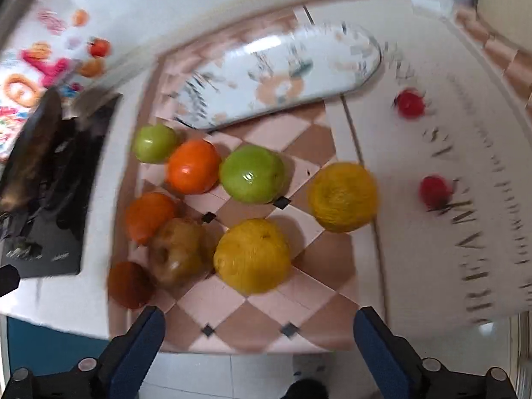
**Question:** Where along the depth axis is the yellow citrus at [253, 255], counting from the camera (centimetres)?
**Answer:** 19.6cm

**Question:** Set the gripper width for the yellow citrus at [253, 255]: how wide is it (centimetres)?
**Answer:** 6.1cm

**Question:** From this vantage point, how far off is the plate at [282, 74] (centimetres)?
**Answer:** 28.7cm

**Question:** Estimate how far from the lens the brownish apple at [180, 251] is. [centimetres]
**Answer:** 22.5cm

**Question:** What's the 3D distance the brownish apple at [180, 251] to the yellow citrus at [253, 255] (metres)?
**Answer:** 0.071m

